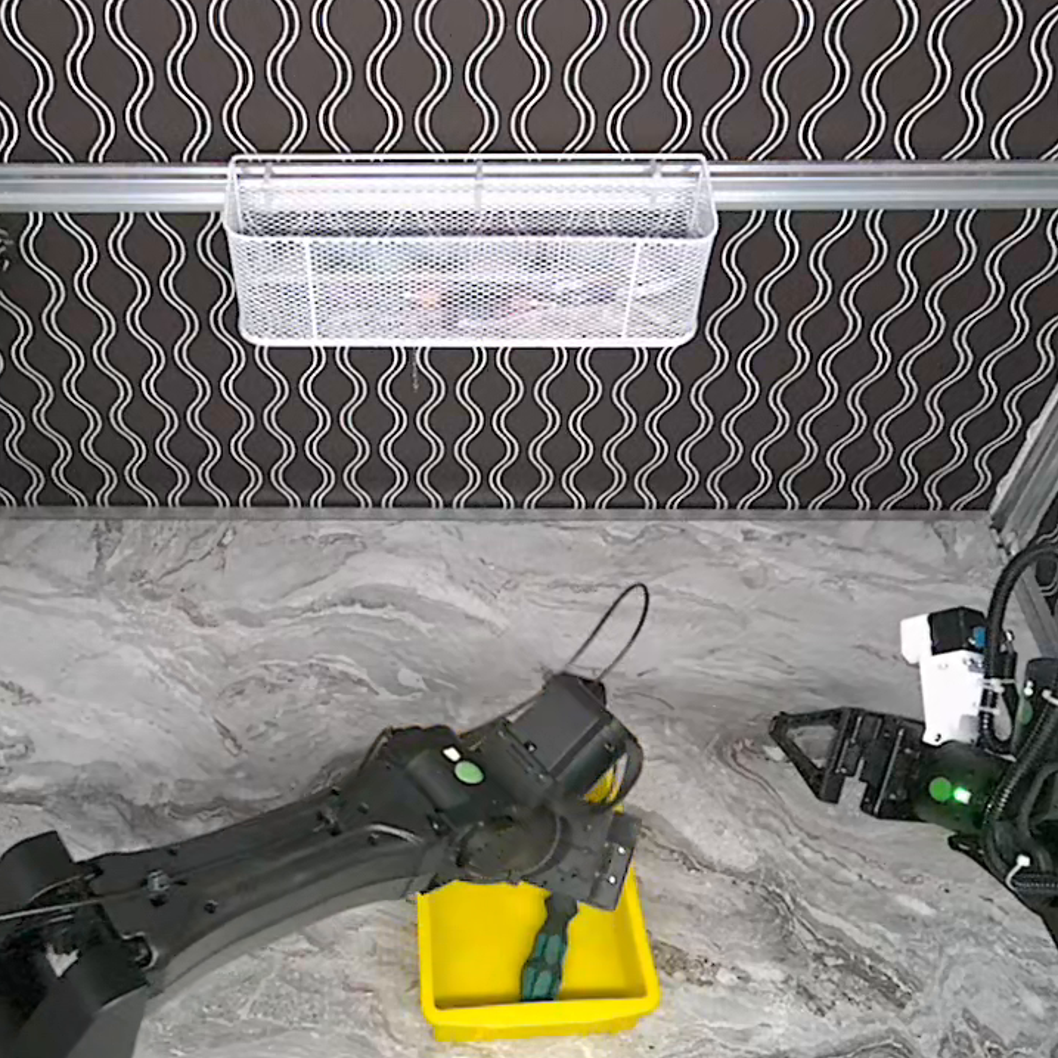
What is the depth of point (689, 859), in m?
0.968
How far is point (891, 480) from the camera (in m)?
1.235
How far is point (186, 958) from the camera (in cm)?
47.8
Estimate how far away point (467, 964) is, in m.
0.910
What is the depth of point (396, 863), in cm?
55.7
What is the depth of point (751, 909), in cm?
94.0
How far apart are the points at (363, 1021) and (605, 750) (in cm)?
36.8
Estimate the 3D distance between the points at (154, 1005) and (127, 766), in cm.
57.4
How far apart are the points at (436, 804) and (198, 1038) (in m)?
0.419
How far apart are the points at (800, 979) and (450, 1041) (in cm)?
29.2
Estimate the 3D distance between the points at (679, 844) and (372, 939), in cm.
28.5
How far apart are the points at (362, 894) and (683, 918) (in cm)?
46.1
